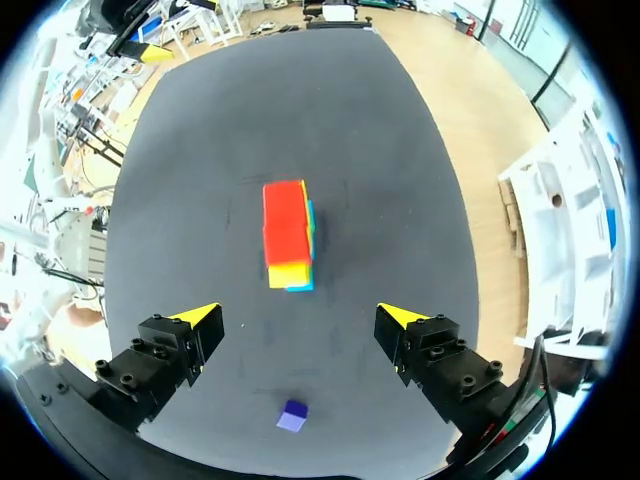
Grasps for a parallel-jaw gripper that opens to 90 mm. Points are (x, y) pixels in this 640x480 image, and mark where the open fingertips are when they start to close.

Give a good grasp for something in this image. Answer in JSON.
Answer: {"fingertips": [[261, 233], [324, 227]]}

